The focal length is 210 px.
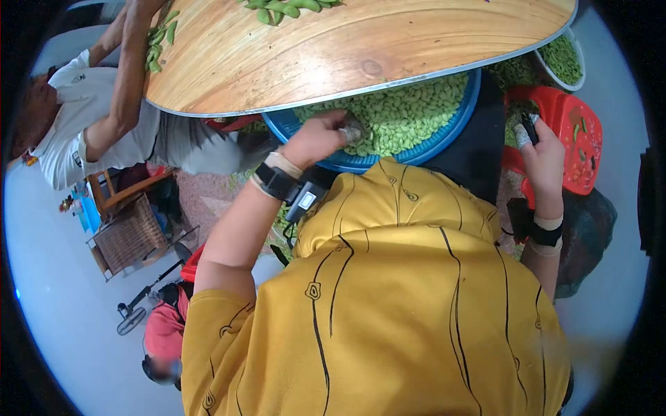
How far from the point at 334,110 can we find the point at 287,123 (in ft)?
0.453

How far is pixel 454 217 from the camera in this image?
221 millimetres

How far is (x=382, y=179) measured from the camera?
0.934ft

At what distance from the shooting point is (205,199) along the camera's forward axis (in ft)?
4.694

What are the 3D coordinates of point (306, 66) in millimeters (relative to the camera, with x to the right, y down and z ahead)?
(-24, -142, 190)

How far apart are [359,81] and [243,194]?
200 millimetres

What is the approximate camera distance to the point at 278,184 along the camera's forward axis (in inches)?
10.98

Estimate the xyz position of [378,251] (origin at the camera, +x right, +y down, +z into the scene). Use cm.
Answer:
(4.5, 4.5, 19.1)

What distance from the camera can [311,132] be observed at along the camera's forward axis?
287 millimetres

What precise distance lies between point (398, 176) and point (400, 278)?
0.504 feet

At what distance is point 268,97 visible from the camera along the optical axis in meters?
0.216

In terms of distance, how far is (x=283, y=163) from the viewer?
10.85 inches

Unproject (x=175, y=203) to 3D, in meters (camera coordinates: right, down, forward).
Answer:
(-1.412, 0.012, 1.586)

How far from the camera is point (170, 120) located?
1.645 ft

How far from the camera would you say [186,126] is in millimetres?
511

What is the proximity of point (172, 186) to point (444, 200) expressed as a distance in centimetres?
201.1
